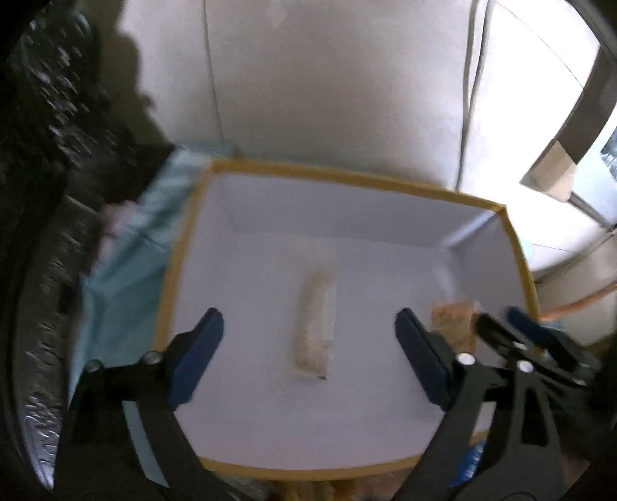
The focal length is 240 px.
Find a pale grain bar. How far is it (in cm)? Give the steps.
Location: (314, 320)
Opposite edges: (295, 322), (334, 328)
Apparent size = √((334 − 295)² + (328 − 322)²) = 39 px
Real size ≈ 4.2 cm
Distance = focal length × real size / apparent size = 240 × 4.2 / 39 = 25.8 cm
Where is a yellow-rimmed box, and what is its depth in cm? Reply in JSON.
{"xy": [181, 247], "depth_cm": 15.2}
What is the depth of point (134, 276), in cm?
23.0
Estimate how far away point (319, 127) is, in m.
0.262
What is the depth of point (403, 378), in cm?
22.0
